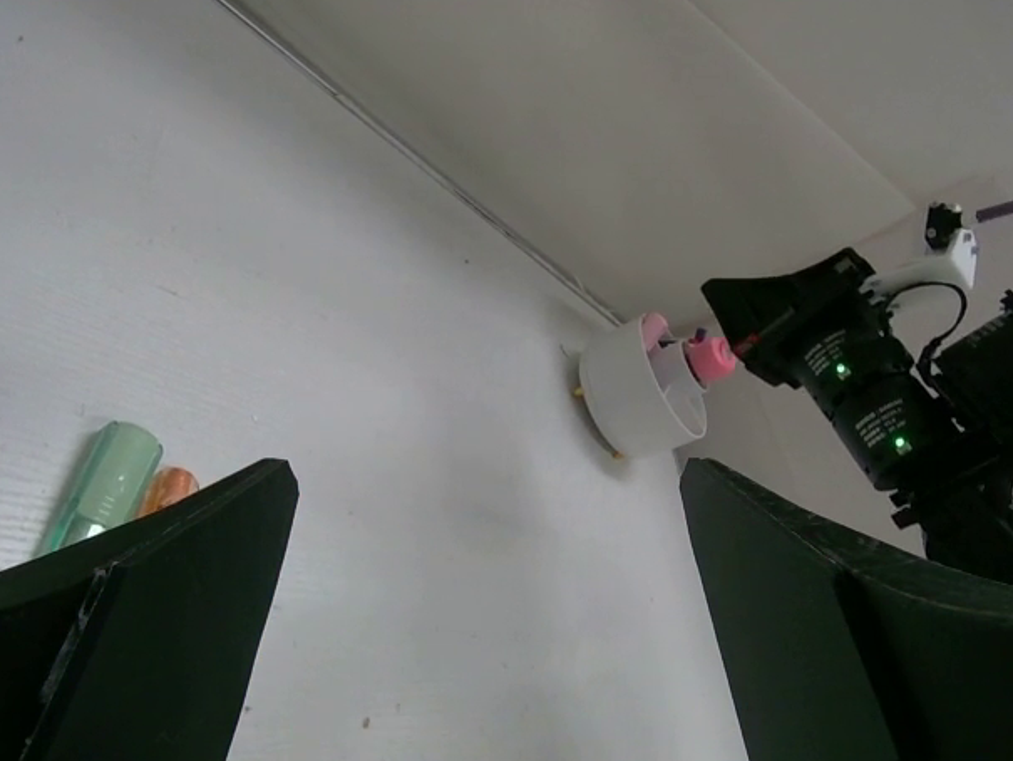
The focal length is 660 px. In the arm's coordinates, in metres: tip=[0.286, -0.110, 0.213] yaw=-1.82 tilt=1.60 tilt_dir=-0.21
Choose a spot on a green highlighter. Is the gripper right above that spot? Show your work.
Green highlighter: at (126, 453)
Where the gripper would land: (79, 668)
Offset right in the image ~ -0.022 m, after correcting for the viewing angle (in raw pixels, the point is right of the landing spot)
Offset up in the image ~ 0.081 m
Image right, in the arm's axes = (cos(yaw), sin(yaw)) = (cos(-1.82), sin(-1.82)) = (-0.247, -0.969)
Image up, in the arm's axes = (-sin(yaw), cos(yaw)) = (0.969, -0.247)
Move = offset right * image right + offset up * image up = -0.022 * (-0.247, -0.969) + 0.081 * (0.969, -0.247) = (0.084, 0.001) m
Goal = tip + move = (0.286, -0.110) + (0.084, 0.001) = (0.370, -0.109) m
Length of the move = sqrt(0.084**2 + 0.001**2) = 0.084 m
Lined up (within 0.02 m)? 0.084 >= 0.02, so no
